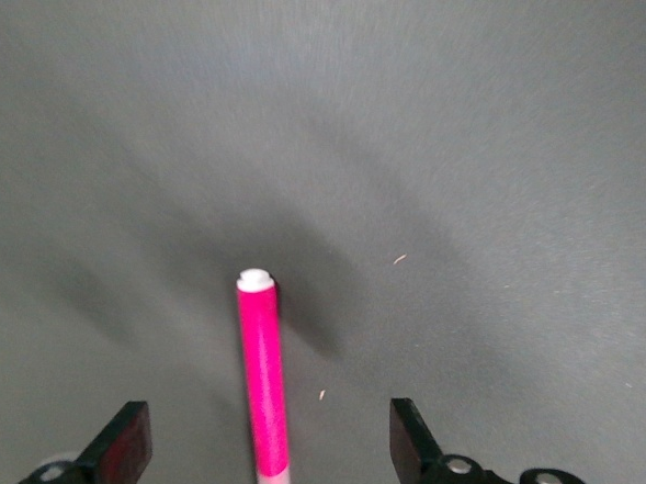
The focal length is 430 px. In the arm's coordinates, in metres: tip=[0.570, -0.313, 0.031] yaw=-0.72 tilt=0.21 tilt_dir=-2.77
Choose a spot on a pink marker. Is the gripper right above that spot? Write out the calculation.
Pink marker: pixel (259, 335)
Going straight down, the gripper lands at: (278, 401)
Gap right in the picture ~ -0.006 m
Gap up in the picture ~ 0.032 m
Picture right, in the arm's axes = (cos(yaw), sin(yaw)) = (cos(-0.72), sin(-0.72)) = (0.752, -0.659)
Picture up, in the arm's axes = (-sin(yaw), cos(yaw)) = (0.659, 0.752)
Move = gap right * picture right + gap up * picture up = -0.006 * (0.752, -0.659) + 0.032 * (0.659, 0.752) = (0.017, 0.028) m
New position = tip + move = (0.570, -0.313) + (0.017, 0.028) = (0.587, -0.285) m
Distance to move = sqrt(0.017**2 + 0.028**2) = 0.033 m
Lined up (within 0.02 m)? 0.033 >= 0.02, so no
